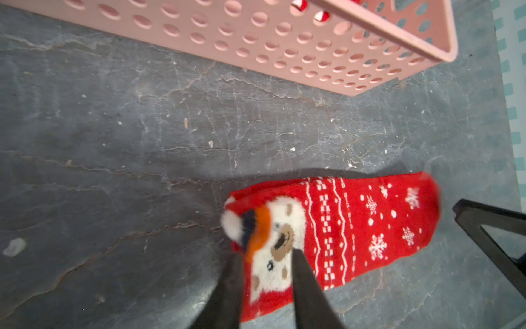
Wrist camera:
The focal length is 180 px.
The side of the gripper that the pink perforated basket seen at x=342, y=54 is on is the right.
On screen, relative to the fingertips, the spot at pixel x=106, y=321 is lower.
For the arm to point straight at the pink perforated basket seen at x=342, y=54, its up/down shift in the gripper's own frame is 0.091 m up.
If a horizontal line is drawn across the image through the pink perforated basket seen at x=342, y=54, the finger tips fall below it.
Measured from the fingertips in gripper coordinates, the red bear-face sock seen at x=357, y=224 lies 0.084 m right, 0.038 m down and 0.063 m forward.
